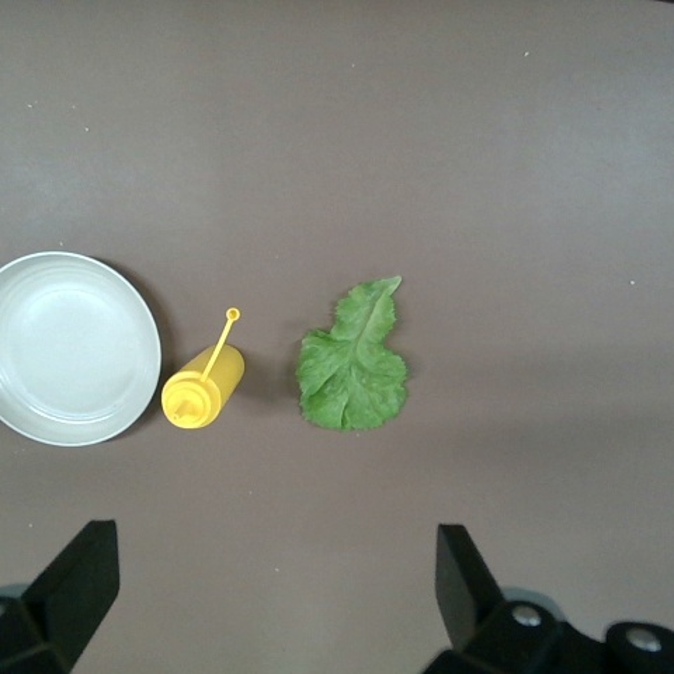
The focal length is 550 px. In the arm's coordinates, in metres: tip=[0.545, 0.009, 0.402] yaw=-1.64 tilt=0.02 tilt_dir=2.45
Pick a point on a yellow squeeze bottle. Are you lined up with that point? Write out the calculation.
Yellow squeeze bottle: at (200, 386)
Where the gripper would land: (308, 348)
Gap right in the image: about -0.081 m
Gap up in the image: about -0.010 m
Image right, in the arm's axes = (cos(yaw), sin(yaw)) = (cos(-1.64), sin(-1.64)) = (-0.069, -0.998)
Image up, in the arm's axes = (-sin(yaw), cos(yaw)) = (0.998, -0.069)
Move = gap right * image right + gap up * image up = -0.081 * (-0.069, -0.998) + (-0.010) * (0.998, -0.069) = (-0.004, 0.082) m
Target = tip + move = (0.545, 0.009) + (-0.004, 0.082) = (0.541, 0.091) m
Distance to move = sqrt((-0.004)^2 + 0.082^2) = 0.082 m
Lined up (within 0.02 m)? 0.082 >= 0.02, so no
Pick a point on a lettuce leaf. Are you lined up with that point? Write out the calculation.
Lettuce leaf: at (350, 378)
Where the gripper would land: (308, 348)
Gap right in the image: about 0.041 m
Gap up in the image: about -0.032 m
Image right, in the arm's axes = (cos(yaw), sin(yaw)) = (cos(-1.64), sin(-1.64)) = (-0.069, -0.998)
Image up, in the arm's axes = (-sin(yaw), cos(yaw)) = (0.998, -0.069)
Move = gap right * image right + gap up * image up = 0.041 * (-0.069, -0.998) + (-0.032) * (0.998, -0.069) = (-0.035, -0.039) m
Target = tip + move = (0.545, 0.009) + (-0.035, -0.039) = (0.510, -0.030) m
Distance to move = sqrt((-0.035)^2 + (-0.039)^2) = 0.052 m
Lined up (within 0.02 m)? 0.052 >= 0.02, so no
